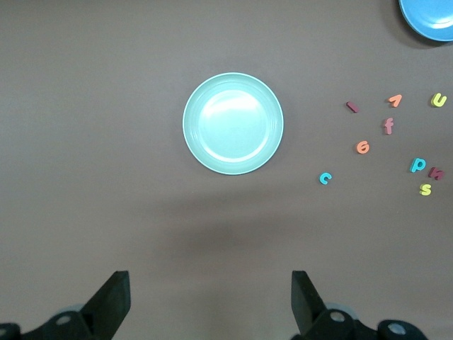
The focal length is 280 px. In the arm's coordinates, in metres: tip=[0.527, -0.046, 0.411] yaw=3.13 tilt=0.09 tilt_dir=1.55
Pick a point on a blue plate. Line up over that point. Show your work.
Blue plate: pixel (233, 115)
Where the gripper would land: (223, 168)
Gap right in the picture: about 0.022 m
Gap up in the picture: about 0.105 m
Picture right, in the arm's axes = (cos(yaw), sin(yaw)) = (cos(3.13), sin(3.13)) = (-1.000, 0.012)
Picture up, in the arm's axes = (-sin(yaw), cos(yaw)) = (-0.012, -1.000)
Move = gap right * picture right + gap up * picture up = 0.022 * (-1.000, 0.012) + 0.105 * (-0.012, -1.000) = (-0.023, -0.105) m
Goal = tip + move = (0.527, -0.046) + (-0.023, -0.105) = (0.504, -0.151) m
Length of the move = sqrt((-0.023)^2 + (-0.105)^2) = 0.107 m
Lined up before the move (within 0.02 m)? 0.107 >= 0.02, so no
